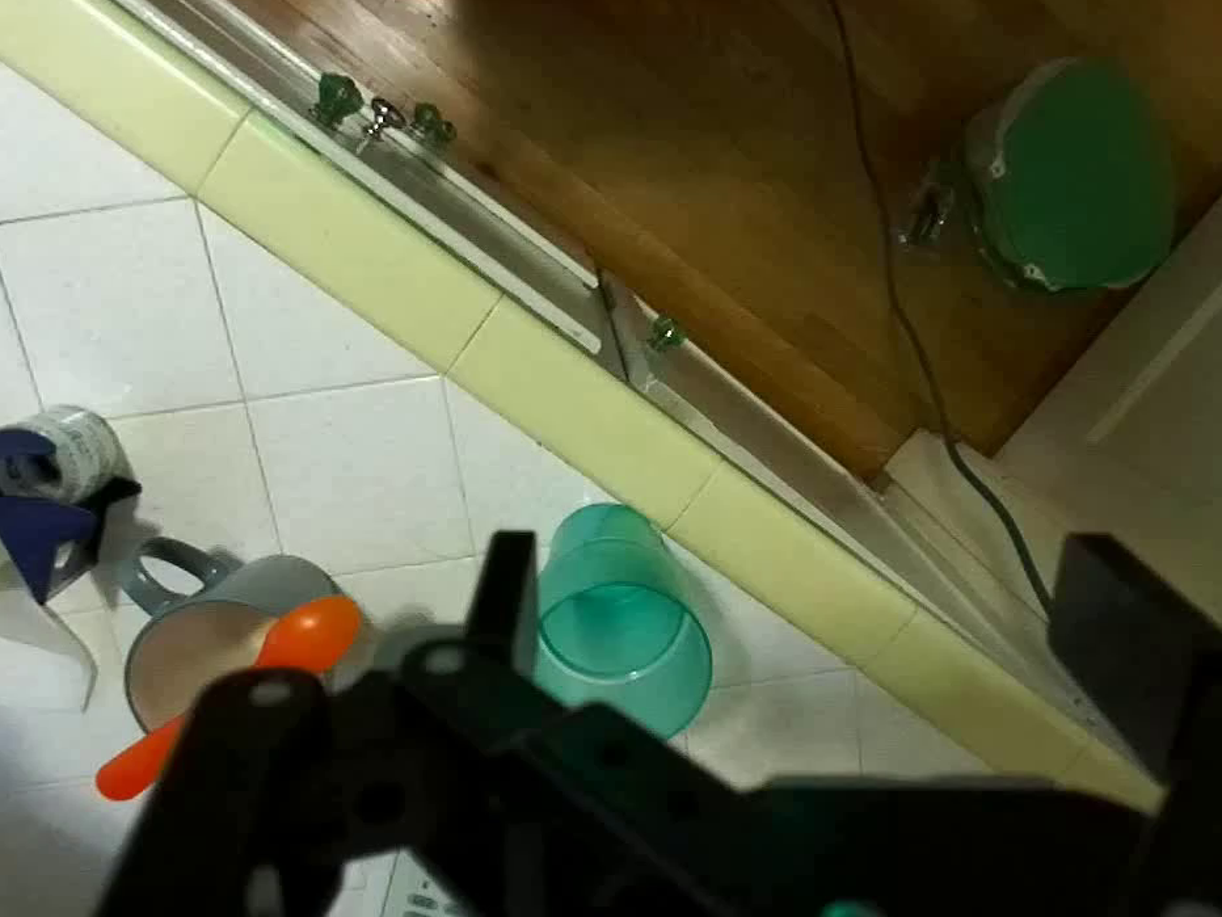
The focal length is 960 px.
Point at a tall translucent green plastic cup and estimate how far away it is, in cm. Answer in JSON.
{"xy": [624, 629], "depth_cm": 51.4}
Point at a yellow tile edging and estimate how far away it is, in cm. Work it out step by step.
Position in the image: (585, 413)
Opposite edges: (515, 426), (573, 345)
Size in the image = √((573 − 515)² + (426 − 345)²) = 100 px
Physical size ≈ 5.6 cm
Depth = focal length × physical size / size in the image = 960 × 5.6 / 100 = 53.8 cm
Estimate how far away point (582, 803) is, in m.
0.085
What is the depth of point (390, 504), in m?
0.549
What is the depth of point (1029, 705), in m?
0.606
